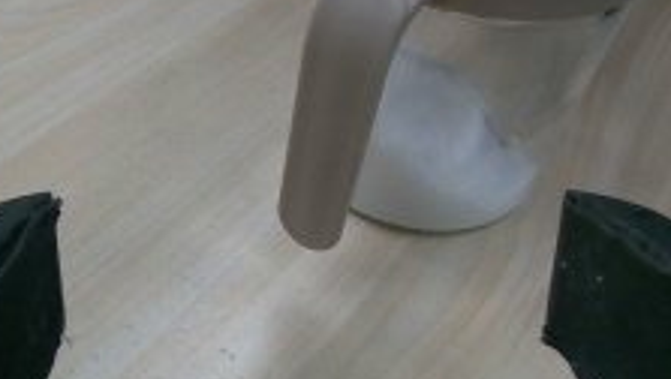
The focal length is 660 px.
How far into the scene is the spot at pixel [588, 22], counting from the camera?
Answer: I'd say 5.9 inches.
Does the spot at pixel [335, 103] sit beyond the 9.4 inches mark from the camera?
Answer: no
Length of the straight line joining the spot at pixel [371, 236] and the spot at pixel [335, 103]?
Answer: 2.9 inches
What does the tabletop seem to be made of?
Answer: It looks like light wood or a wood-grain laminate.
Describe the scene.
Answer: A clear container with a beige handle and rim, which looks like a pitcher, stands on a pale wood-grain surface. Something whitish shows at its lower part. Two dark gripper fingers reach in from the left and right edges.
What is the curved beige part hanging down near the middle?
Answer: A pitcher or jug handle
